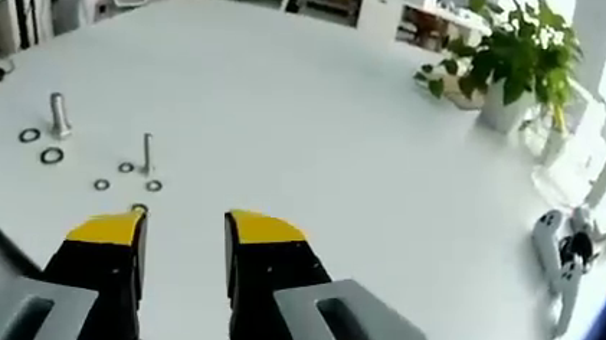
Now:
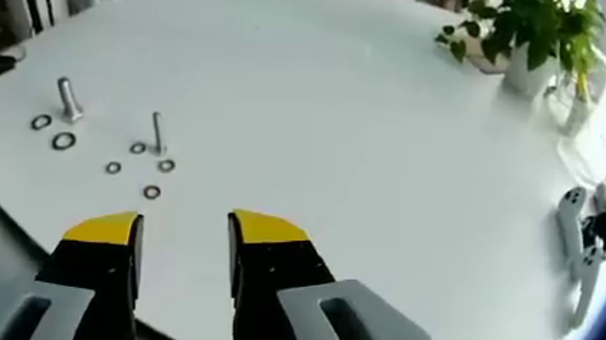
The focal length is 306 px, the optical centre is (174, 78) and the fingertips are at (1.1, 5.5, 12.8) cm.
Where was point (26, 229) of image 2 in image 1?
[14, 242]
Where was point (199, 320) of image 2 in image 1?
[192, 332]
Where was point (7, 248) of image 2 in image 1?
out of view
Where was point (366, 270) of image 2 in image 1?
[359, 277]
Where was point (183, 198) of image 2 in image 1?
[171, 217]
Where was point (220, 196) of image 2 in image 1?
[207, 216]
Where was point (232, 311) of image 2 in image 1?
[229, 313]
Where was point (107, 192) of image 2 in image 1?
[94, 207]
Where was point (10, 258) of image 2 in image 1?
out of view
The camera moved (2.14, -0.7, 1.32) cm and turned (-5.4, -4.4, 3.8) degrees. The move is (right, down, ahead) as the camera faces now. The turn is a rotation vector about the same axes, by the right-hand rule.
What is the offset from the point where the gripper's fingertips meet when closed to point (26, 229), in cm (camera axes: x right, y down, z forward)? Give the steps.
In image 1: (14, 242)
Lens distortion: too large to triangulate
Depth by eye: about 27.4 cm
Right of the camera: about -16.0 cm
Down from the camera: about 16.4 cm
Offset = (right, down, depth) - fingertips = (-16.0, 16.4, 27.4) - (1.1, 5.5, 12.8) = (-17.1, 10.9, 14.6) cm
Between the fingers? no
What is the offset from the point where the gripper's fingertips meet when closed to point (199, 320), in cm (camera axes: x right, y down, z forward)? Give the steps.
In image 1: (192, 332)
Lens distortion: too large to triangulate
Depth by eye: about 19.6 cm
Right of the camera: about 2.1 cm
Down from the camera: about 20.2 cm
Offset = (right, down, depth) - fingertips = (2.1, 20.2, 19.6) - (1.1, 5.5, 12.8) = (1.0, 14.7, 6.8) cm
Between the fingers? no
